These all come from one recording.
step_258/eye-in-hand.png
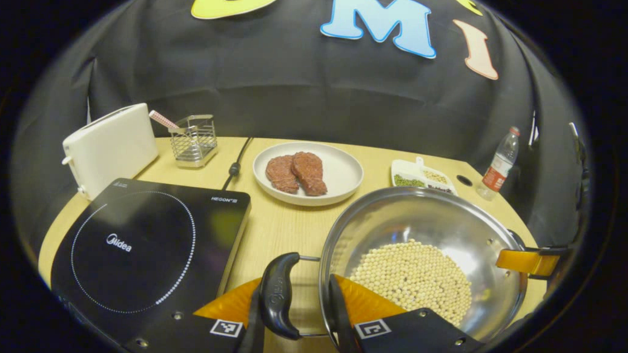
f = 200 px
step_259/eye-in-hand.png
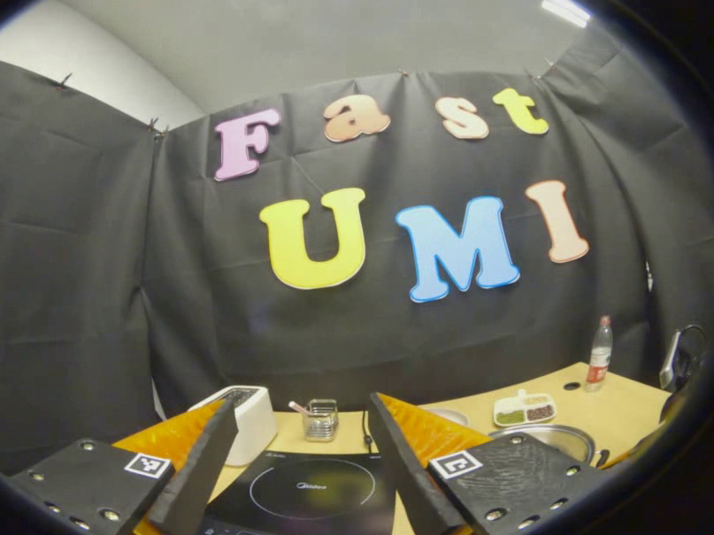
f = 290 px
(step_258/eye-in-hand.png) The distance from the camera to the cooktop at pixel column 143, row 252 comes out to 13 cm.
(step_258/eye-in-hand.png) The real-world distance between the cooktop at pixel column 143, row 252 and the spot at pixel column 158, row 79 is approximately 64 cm.
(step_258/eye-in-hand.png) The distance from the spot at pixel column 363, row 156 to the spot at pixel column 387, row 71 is 32 cm.
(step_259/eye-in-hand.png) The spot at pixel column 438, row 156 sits 92 cm from the camera.
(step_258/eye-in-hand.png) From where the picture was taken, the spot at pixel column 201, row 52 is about 39 cm away.
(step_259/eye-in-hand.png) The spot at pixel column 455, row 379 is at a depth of 84 cm.
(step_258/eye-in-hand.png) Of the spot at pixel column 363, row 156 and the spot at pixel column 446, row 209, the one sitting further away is the spot at pixel column 363, row 156.
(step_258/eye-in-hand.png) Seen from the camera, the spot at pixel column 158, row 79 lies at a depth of 41 cm.
